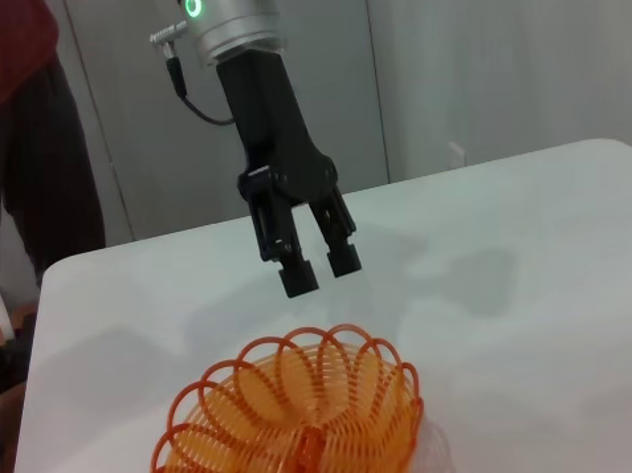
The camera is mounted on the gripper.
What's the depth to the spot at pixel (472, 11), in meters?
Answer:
about 1.233 meters
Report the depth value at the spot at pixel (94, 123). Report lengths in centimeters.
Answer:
about 190.3 centimeters
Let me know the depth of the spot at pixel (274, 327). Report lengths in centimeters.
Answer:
about 61.3 centimeters
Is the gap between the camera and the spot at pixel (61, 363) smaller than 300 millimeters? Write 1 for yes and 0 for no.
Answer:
0
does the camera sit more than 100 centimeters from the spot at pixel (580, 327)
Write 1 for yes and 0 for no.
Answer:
0
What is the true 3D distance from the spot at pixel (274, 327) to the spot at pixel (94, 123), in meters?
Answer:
about 1.419 meters
